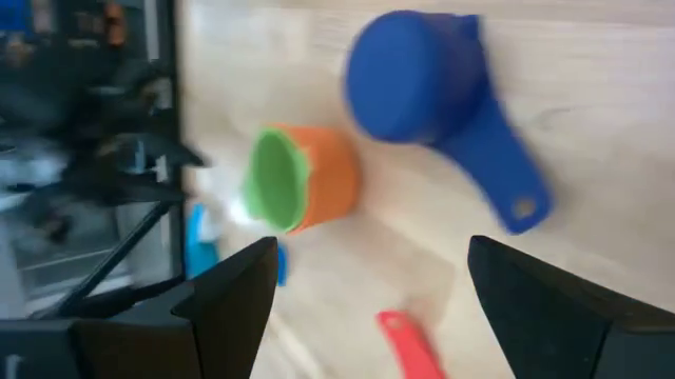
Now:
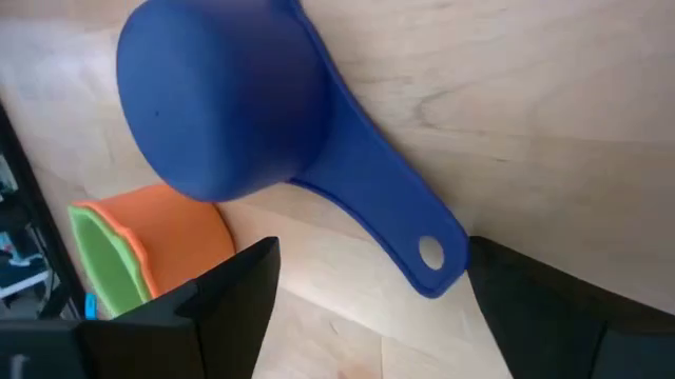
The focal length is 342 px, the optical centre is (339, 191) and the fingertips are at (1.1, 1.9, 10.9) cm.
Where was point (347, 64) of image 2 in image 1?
[498, 78]
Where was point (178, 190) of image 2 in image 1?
[368, 130]
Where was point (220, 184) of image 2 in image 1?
[399, 134]
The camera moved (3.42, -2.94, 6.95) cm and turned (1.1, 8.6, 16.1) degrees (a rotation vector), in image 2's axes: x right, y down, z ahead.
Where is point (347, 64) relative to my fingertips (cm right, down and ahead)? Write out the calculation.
Same point in image 1: (498, 78)
Lens distortion: small
Corrected for the turn = (498, 78) rotated by (-1.1, -8.6, -16.1) degrees = (405, 60)
Parallax in x = 405 − 347 = 58 px
Pixels from centre = 405 − 339 = 66 px
Depth = (focal length × move right − pixels from centre × move ahead) / parallax = (342 × 3.42 − 66 × 6.95) / 58 = (1169.64 − 458.7) / 58 = 710.94 / 58 = 12.3 cm
Right of the camera = (x − centre x) × depth / focal length = (347 − 339) × 12.3 / 342 = 0.3 cm
Down from the camera = (y − centre y) × depth / focal length = (64 − 191) × 12.3 / 342 = -4.6 cm
From the fingertips = (right, down, depth) − fingertips = (0.3, -4.6, 12.3) − (1.1, 1.9, 10.9) = (-0.8, -6.5, 1.4) cm
Would the fingertips close on that exact spot? no
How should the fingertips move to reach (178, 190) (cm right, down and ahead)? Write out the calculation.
Same point in image 1: (368, 130)
Lens distortion: small
Corrected for the turn = (368, 130) rotated by (-1.1, -8.6, -16.1) degrees = (300, 138)
Parallax in x = 300 − 178 = 122 px
Pixels from centre = 300 − 339 = -39 px
Depth = (focal length × move right − pixels from centre × move ahead) / parallax = (342 × 3.42 − (-39) × 6.95) / 122 = (1169.64 − (-271.05)) / 122 = 1440.69 / 122 = 11.8 cm
Right of the camera = (x − centre x) × depth / focal length = (178 − 339) × 11.8 / 342 = -5.6 cm
Down from the camera = (y − centre y) × depth / focal length = (190 − 191) × 11.8 / 342 = 0.0 cm
From the fingertips = (right, down, depth) − fingertips = (-5.6, 0.0, 11.8) − (1.1, 1.9, 10.9) = (-6.7, -1.9, 0.9) cm
Would the fingertips close on that exact spot? no
